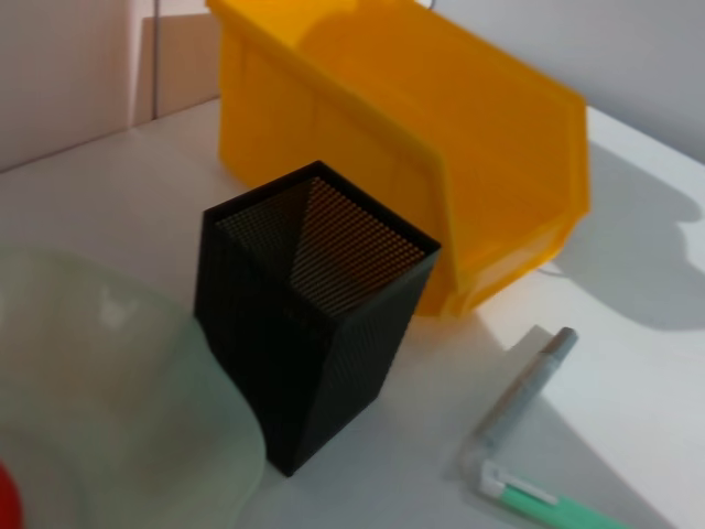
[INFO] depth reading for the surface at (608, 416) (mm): 378
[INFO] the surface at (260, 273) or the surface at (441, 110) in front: surface at (260, 273)
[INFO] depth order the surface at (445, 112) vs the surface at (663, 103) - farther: surface at (663, 103)
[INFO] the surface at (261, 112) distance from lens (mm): 407
